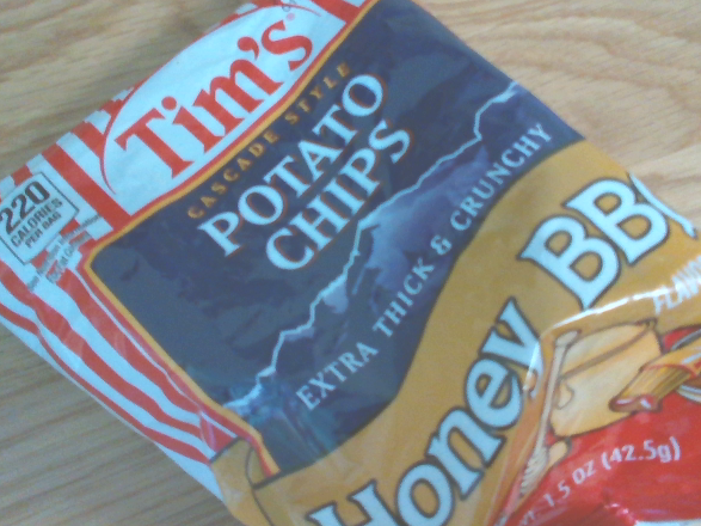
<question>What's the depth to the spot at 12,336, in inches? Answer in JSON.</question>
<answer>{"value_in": 7.4}</answer>
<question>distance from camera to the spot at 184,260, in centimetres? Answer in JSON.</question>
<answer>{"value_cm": 17.0}</answer>
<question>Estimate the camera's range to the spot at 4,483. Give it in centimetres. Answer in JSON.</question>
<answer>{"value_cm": 18.2}</answer>
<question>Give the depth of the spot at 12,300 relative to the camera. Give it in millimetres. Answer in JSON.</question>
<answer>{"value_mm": 175}</answer>
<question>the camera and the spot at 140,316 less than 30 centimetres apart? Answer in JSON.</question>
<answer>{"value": true}</answer>
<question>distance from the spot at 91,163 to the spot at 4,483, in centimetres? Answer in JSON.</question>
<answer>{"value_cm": 8.2}</answer>
